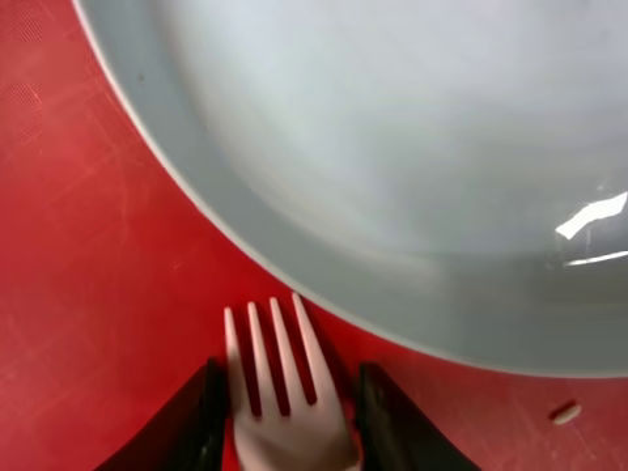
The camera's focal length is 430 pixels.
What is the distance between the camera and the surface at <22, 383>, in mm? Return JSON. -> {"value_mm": 96}
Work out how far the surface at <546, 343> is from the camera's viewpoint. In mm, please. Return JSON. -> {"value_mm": 84}
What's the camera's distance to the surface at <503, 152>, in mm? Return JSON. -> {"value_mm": 91}
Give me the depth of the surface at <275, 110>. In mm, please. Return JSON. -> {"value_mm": 85}
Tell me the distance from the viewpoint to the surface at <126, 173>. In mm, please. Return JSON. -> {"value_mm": 91}
